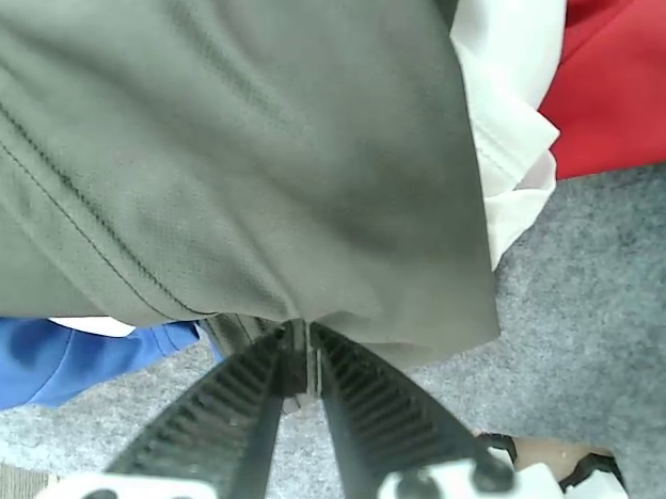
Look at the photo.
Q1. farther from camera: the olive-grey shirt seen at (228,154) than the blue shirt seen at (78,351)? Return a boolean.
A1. false

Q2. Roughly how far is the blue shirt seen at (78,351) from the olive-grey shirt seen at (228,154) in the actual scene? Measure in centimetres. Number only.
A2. 10.9

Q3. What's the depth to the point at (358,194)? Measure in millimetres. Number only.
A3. 132

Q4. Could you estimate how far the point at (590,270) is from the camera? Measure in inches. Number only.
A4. 8.2

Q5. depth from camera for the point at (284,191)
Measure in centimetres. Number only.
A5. 13.8

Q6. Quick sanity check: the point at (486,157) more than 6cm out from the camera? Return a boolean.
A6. true

